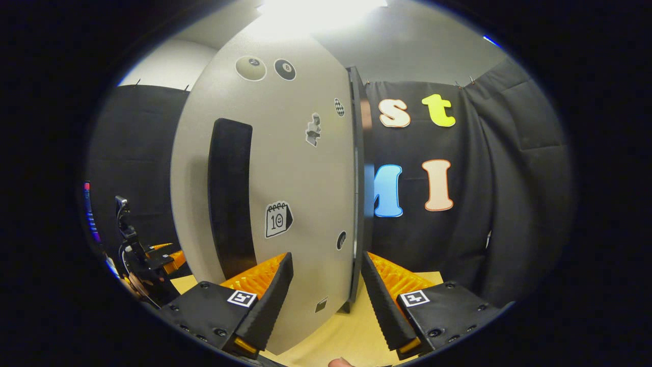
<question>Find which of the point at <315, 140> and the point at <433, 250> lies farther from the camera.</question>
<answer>The point at <433, 250> is the more distant one.</answer>
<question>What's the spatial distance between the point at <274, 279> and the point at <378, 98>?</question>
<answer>Close to 113.5 cm.</answer>
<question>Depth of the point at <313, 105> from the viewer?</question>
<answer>Roughly 23.6 cm from the viewpoint.</answer>
